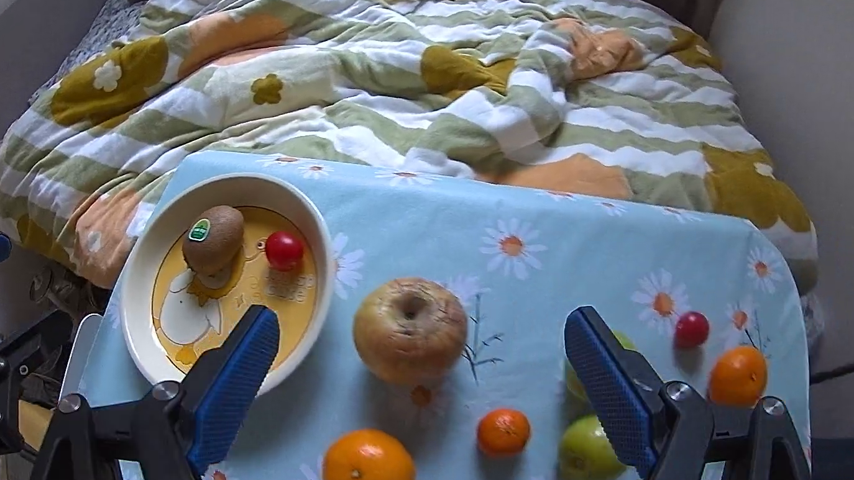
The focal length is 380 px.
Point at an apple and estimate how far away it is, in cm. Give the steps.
Pixel: (410, 329)
Opposite edges: (363, 301), (456, 361)
Size in the image = √((456 − 363)² + (361 − 301)²) = 111 px
Physical size ≈ 6.8 cm
Distance = focal length × physical size / size in the image = 380 × 6.8 / 111 = 23.3 cm
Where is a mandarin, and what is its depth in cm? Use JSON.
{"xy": [368, 469], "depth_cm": 18.1}
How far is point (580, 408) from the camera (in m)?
0.234
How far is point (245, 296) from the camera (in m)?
0.282
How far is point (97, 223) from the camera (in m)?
0.550
